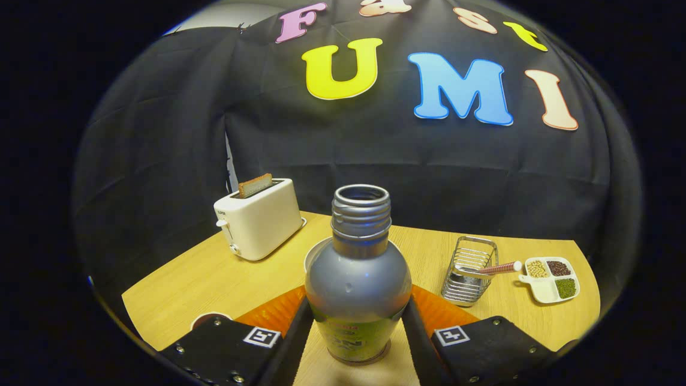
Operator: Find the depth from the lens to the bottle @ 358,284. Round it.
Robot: 0.09 m.
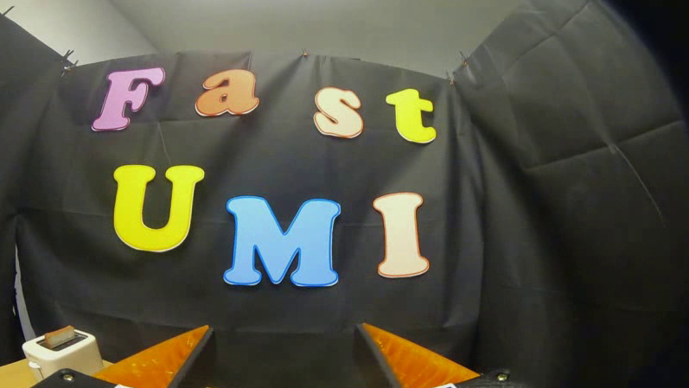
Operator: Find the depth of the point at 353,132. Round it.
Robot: 0.96 m.
